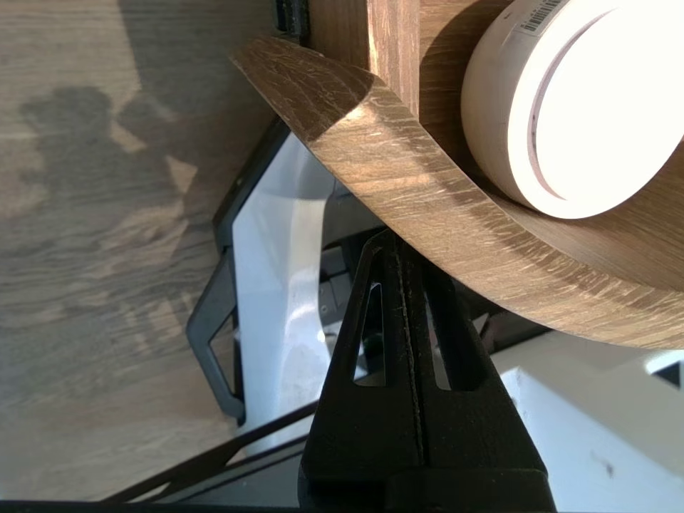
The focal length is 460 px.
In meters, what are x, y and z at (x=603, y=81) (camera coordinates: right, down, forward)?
(0.072, -0.048, 0.125)

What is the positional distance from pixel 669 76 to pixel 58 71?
1.986 feet

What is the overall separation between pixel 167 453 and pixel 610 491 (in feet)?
2.584

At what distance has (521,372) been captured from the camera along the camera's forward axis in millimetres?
253

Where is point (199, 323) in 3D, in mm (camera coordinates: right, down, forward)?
(-152, 71, 498)

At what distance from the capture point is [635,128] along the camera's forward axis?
0.442 ft

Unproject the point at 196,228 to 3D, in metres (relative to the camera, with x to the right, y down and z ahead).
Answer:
(-0.208, -0.040, 0.672)

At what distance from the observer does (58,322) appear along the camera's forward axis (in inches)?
26.23

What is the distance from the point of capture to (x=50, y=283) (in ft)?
2.109

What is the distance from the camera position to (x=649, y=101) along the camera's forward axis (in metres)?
0.132

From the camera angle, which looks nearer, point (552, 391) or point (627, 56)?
point (627, 56)

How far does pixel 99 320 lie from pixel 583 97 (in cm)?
71.2

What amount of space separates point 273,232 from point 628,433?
0.332 m

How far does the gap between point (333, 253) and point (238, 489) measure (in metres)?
0.303

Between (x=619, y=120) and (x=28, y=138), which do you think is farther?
(x=28, y=138)

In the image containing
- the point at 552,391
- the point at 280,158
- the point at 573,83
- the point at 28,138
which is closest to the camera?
the point at 573,83

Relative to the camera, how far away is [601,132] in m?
0.132

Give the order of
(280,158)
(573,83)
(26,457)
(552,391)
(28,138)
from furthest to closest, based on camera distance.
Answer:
(26,457)
(28,138)
(280,158)
(552,391)
(573,83)

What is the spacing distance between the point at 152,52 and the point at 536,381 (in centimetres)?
55.9

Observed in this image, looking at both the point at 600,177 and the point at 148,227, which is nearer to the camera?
the point at 600,177

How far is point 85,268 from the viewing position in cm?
64.7

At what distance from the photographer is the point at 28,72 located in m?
0.529

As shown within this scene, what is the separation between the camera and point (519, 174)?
134 millimetres
